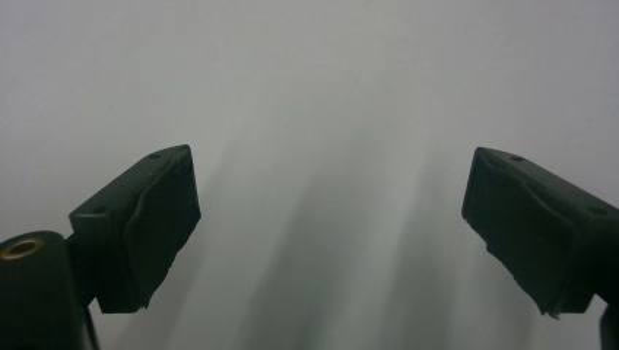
3D distance between the white tabletop at pixel <321, 94> and the point at <549, 200> (m): 0.113
deeper of the point at <196, 258> and the point at <517, 247>: point at <196, 258>
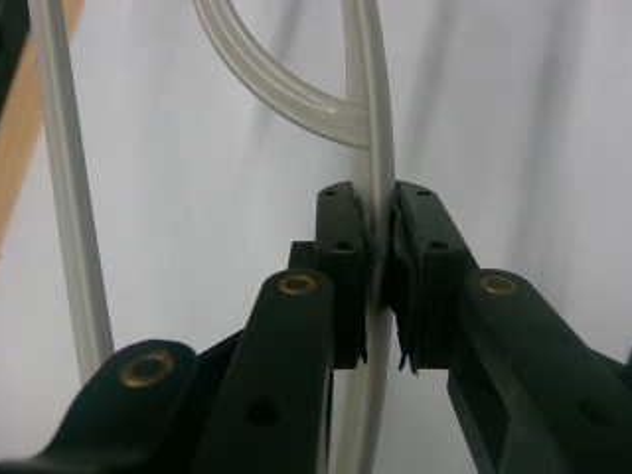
3D distance between the point at <224, 245> and the point at <245, 139> (m): 0.057
deeper of the point at <435, 236> and the point at <224, 245>: point at <224, 245>
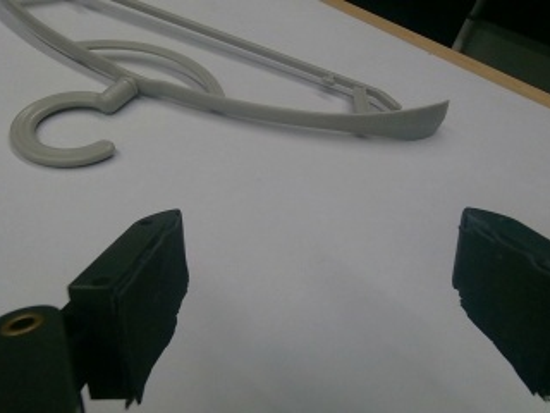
3D distance between the point at <296, 61> and the point at <153, 42> (m): 0.121
deeper of the point at <153, 42> and the point at <28, 355>: point at <153, 42>
